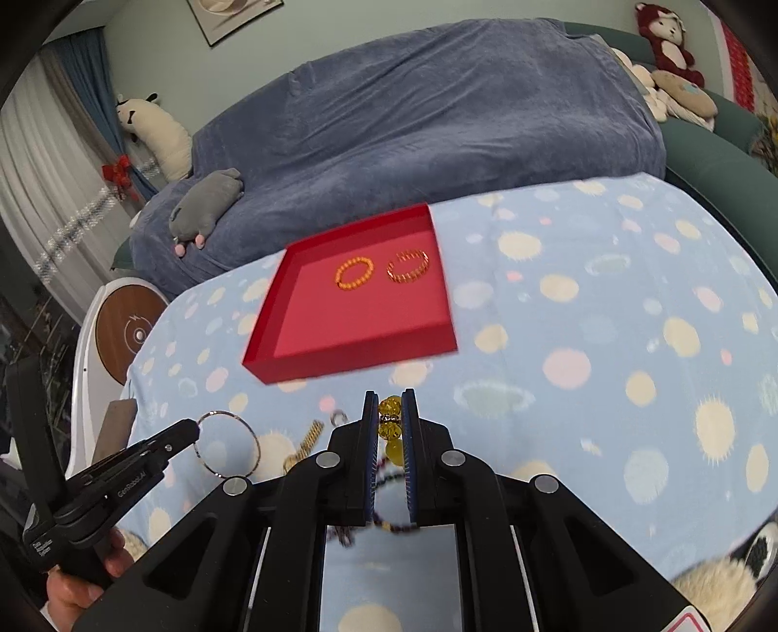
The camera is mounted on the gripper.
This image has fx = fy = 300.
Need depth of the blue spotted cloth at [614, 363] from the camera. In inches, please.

8.9 in.

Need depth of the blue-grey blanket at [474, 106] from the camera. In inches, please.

35.7 in.

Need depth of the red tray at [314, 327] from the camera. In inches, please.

15.4 in.

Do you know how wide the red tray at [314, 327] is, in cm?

24.8 cm.

